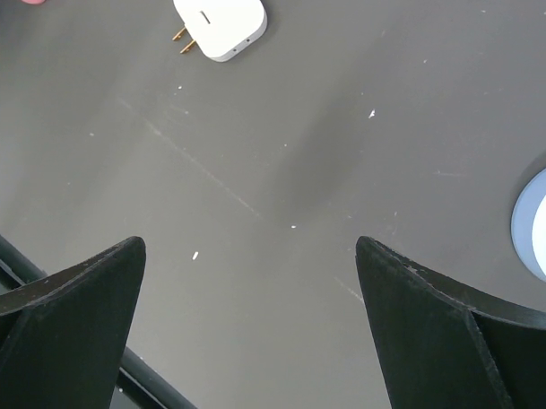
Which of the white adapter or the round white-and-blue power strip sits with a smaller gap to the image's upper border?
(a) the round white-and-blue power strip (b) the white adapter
(b) the white adapter
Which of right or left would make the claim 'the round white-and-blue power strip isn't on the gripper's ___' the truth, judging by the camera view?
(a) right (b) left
(b) left
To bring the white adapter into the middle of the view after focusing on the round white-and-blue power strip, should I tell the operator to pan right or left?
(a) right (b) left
(b) left
